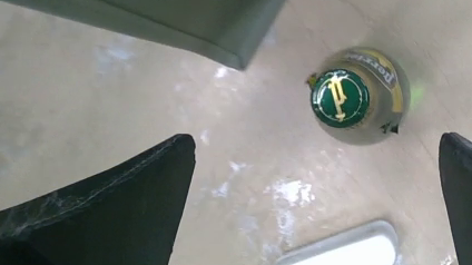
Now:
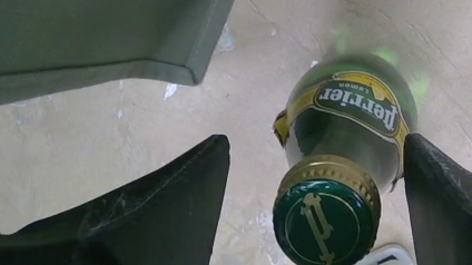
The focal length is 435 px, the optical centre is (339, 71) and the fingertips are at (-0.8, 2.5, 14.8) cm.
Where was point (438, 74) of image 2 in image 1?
[432, 81]
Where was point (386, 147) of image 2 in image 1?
[384, 92]
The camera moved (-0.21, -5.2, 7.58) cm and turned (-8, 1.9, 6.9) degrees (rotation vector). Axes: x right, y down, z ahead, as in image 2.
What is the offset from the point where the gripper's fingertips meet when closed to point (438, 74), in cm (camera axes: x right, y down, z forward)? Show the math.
In image 1: (432, 81)
Lens distortion: small
With the camera's turn undone = (432, 81) rotated by (8, -1.9, -6.9) degrees = (415, 10)
Parallax in y = 10 - 74 = -64 px
Pixels from centre = 10 - 71 = -61 px
Depth = (focal length × move down - pixels from centre × move ahead) / parallax = (435 × (-5.2) - (-61) × 7.58) / (-64) = (-2262 - (-462.38)) / (-64) = -1799.62 / (-64) = 28.1 cm
Right of the camera = (x - centre x) × depth / focal length = (438 - 339) × 28.1 / 435 = 6.4 cm
Down from the camera = (y - centre y) × depth / focal length = (74 - 71) × 28.1 / 435 = 0.2 cm
From the fingertips = (right, down, depth) - fingertips = (6.4, 0.2, 28.1) - (-0.8, 2.5, 14.8) = (7.2, -2.3, 13.3) cm
Would closing now pinch that exact spot? no
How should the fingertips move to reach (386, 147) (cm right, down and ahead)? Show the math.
In image 1: (384, 92)
Lens distortion: small
With the camera's turn undone = (384, 92) rotated by (8, -1.9, -6.9) degrees = (368, 27)
Parallax in y = 27 - 147 = -120 px
Pixels from centre = 27 - 71 = -44 px
Depth = (focal length × move down - pixels from centre × move ahead) / parallax = (435 × (-5.2) - (-44) × 7.58) / (-120) = (-2262 - (-333.52)) / (-120) = -1928.48 / (-120) = 16.1 cm
Right of the camera = (x - centre x) × depth / focal length = (386 - 339) × 16.1 / 435 = 1.7 cm
Down from the camera = (y - centre y) × depth / focal length = (147 - 71) × 16.1 / 435 = 2.8 cm
From the fingertips = (right, down, depth) - fingertips = (1.7, 2.8, 16.1) - (-0.8, 2.5, 14.8) = (2.5, 0.3, 1.3) cm
Would closing now pinch that exact spot? maybe
